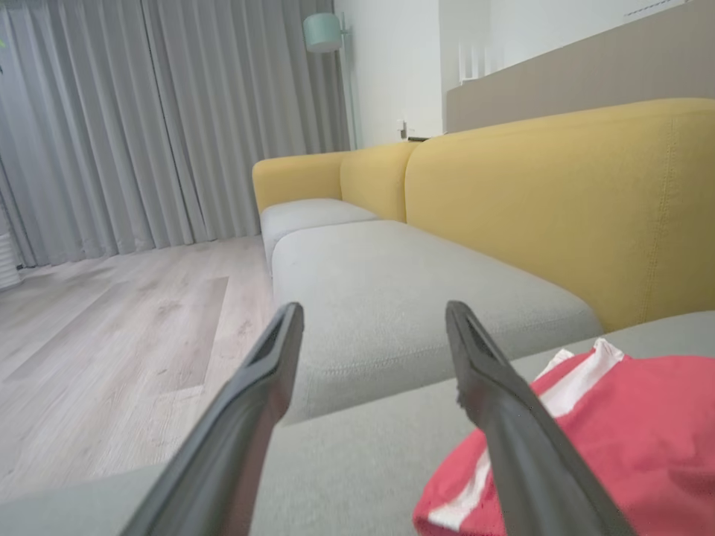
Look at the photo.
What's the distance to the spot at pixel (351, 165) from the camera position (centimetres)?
232.8 cm
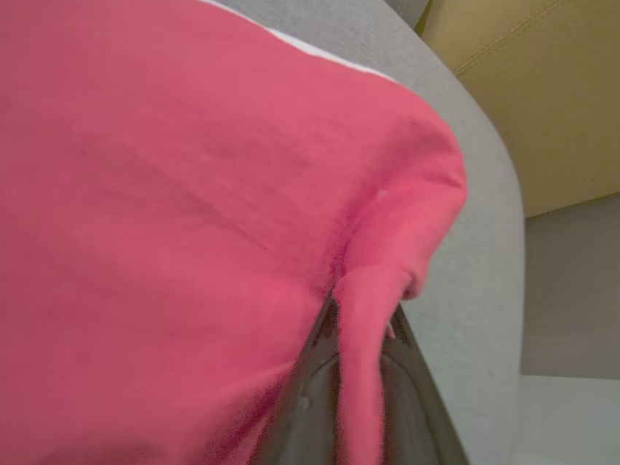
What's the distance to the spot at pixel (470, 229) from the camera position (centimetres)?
24.9 cm
